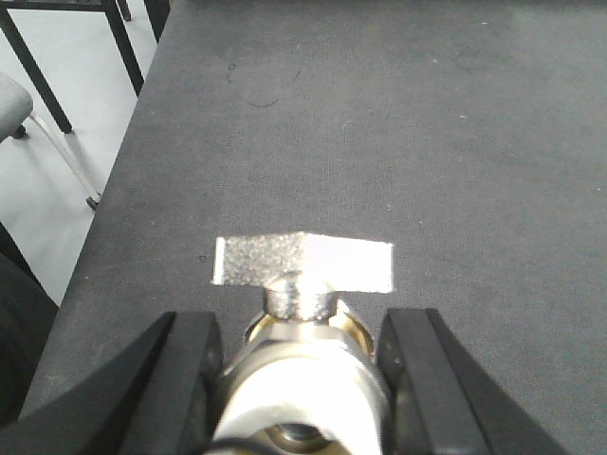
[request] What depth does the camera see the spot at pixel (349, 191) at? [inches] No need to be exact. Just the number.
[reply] 19
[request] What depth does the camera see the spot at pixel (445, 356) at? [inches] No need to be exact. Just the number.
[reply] 3
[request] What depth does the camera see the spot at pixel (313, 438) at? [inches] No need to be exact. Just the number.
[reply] 3
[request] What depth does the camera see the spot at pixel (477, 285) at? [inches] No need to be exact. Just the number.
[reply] 16
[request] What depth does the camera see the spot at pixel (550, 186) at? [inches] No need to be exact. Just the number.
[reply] 19
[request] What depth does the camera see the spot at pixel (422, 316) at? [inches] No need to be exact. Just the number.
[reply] 4
